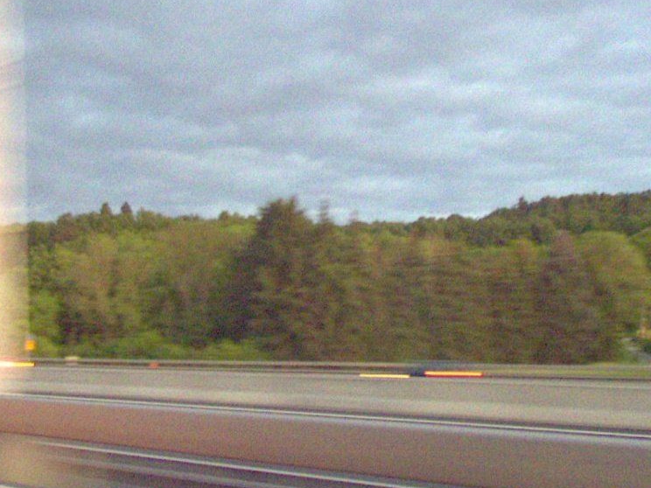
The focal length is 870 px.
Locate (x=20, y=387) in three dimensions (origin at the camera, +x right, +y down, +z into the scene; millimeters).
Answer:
(-10971, 5023, 30198)

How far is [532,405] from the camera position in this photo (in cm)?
1906

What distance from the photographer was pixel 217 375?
28.0 m

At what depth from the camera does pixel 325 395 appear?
2231 centimetres

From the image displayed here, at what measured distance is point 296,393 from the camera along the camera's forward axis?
22.9m

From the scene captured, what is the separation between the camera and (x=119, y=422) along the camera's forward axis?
26.6 feet

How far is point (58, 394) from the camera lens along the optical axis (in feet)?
93.9

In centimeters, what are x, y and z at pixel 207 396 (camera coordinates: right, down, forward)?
(-340, 427, 2465)

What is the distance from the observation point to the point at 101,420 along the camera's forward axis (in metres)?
8.22

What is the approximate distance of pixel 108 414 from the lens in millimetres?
8195

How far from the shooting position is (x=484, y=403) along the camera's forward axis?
64.7 ft

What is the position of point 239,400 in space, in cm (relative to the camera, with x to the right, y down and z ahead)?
(-241, 424, 2384)
